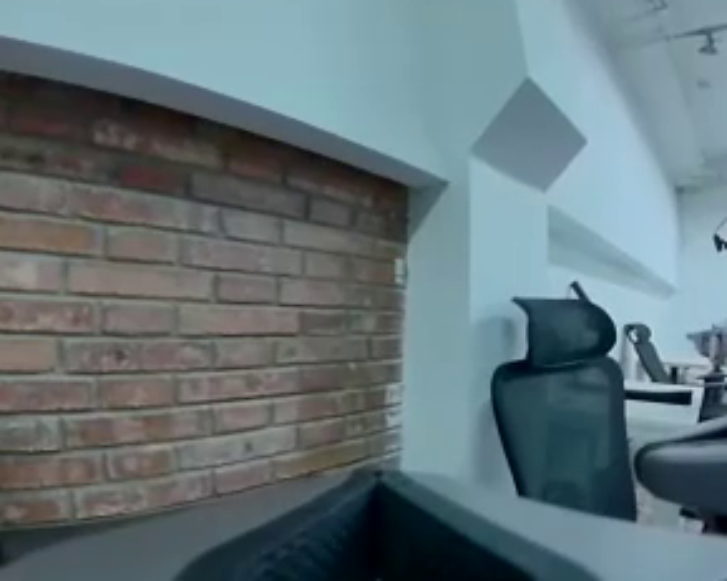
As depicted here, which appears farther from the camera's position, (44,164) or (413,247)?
(413,247)

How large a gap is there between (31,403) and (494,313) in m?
0.893

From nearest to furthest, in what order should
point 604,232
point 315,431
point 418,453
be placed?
point 315,431 < point 418,453 < point 604,232

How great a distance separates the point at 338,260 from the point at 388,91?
1.221 ft

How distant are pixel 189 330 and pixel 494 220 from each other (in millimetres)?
700

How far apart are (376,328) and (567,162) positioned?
29.06 inches

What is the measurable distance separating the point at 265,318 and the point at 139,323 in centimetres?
22.3

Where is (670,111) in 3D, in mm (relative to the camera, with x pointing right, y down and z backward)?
(2882, -1689, -2761)

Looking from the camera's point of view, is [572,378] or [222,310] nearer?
[222,310]

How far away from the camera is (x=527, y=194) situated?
983 mm

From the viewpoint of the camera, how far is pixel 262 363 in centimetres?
69.0

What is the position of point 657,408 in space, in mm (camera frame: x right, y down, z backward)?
(1105, 453, -1176)

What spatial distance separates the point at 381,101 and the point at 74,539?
0.910 metres

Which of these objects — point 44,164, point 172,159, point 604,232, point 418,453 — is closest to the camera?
point 44,164

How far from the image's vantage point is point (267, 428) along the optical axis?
2.266 feet

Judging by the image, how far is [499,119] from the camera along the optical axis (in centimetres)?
76.7

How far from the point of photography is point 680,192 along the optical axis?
373.2 centimetres

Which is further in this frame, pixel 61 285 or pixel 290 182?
pixel 290 182

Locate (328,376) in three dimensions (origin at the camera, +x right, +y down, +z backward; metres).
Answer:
(-0.075, 0.180, -0.786)

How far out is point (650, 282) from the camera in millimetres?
2945

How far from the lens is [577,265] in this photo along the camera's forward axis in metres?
1.796

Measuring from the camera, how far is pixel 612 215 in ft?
5.723

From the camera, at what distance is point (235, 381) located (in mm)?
654
